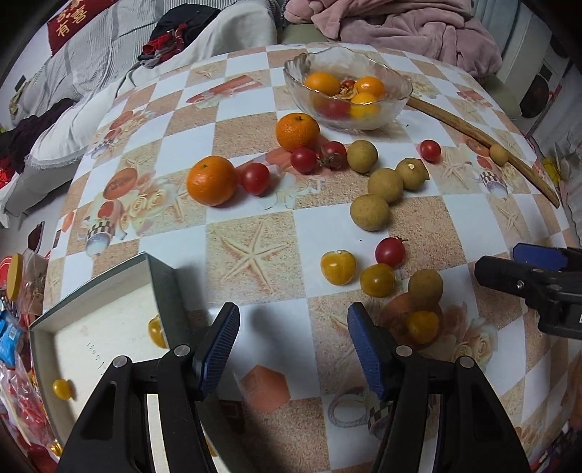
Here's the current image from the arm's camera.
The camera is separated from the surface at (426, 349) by twelve centimetres.
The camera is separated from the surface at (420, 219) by sixteen centimetres.
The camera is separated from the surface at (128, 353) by twelve centimetres.
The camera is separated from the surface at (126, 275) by twelve centimetres.
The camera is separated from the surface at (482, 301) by thirteen centimetres.
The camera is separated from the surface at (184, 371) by seven centimetres.
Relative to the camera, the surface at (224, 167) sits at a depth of fifteen centimetres.
